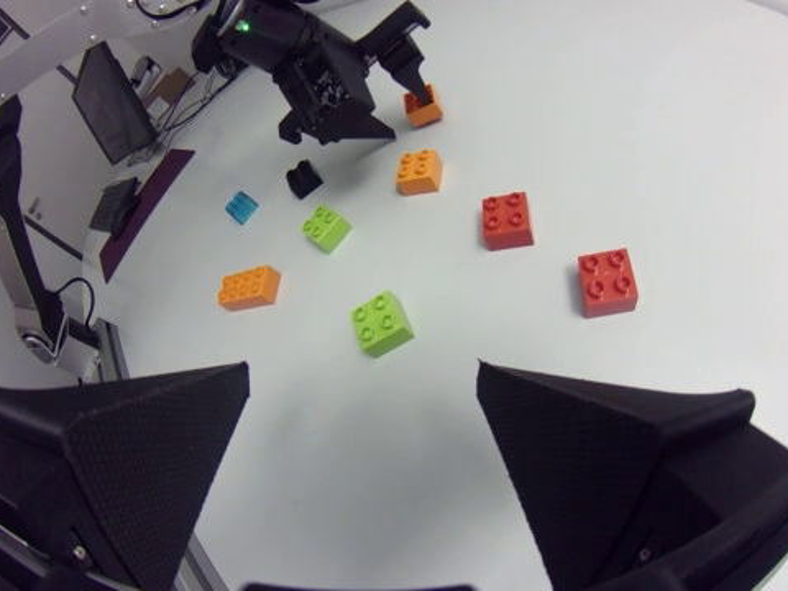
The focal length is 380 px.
<question>Any idea how wide the green brick at (384, 334) is?
[A] 33 millimeters
[B] 20 millimeters</question>
<answer>A</answer>
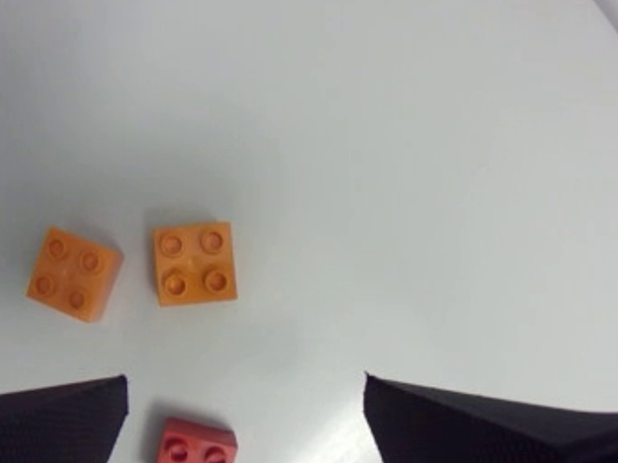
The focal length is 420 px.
<question>Any idea how wide the square orange brick at (191, 247) is?
[A] 14 millimeters
[B] 68 millimeters
[C] 31 millimeters</question>
<answer>C</answer>
